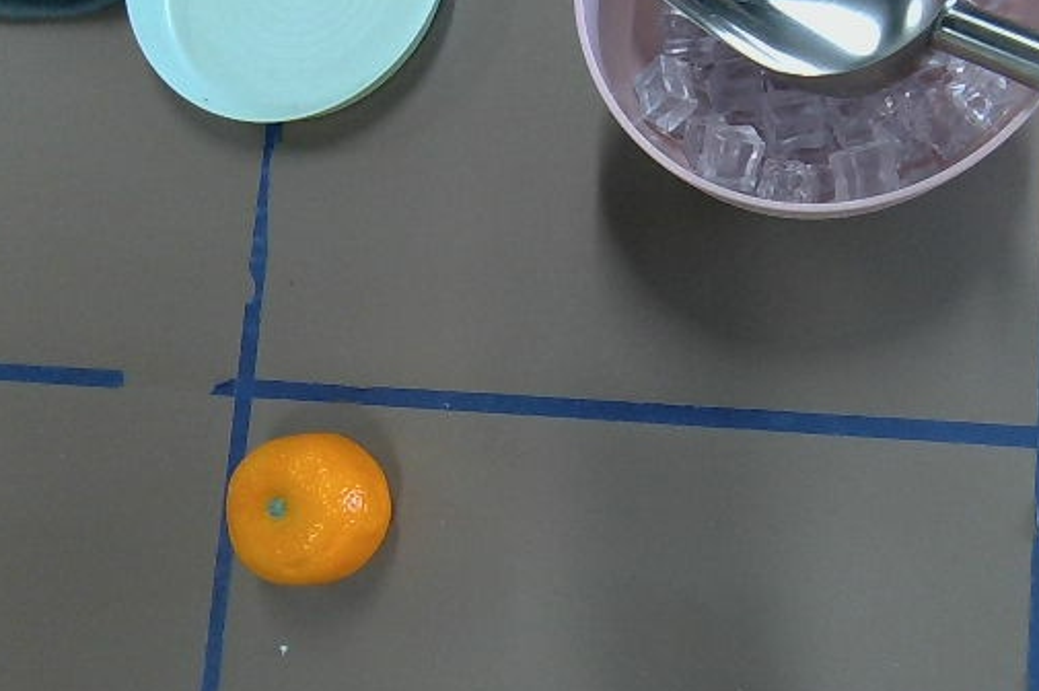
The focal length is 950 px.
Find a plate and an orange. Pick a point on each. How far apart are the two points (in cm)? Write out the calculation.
Plate: at (276, 7), depth ~ 51.9 cm
Orange: at (309, 506), depth ~ 43.5 cm
Offset across the image ~ 26.6 cm
Depth offset = 51.9 - 43.5 = 8.4 cm
Distance = sqrt(offset across the image**2 + depth offset**2) = sqrt(26.6**2 + 8.4**2) = 27.9 cm
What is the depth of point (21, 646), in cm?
51.2
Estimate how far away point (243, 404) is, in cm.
50.3
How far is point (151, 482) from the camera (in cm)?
50.8
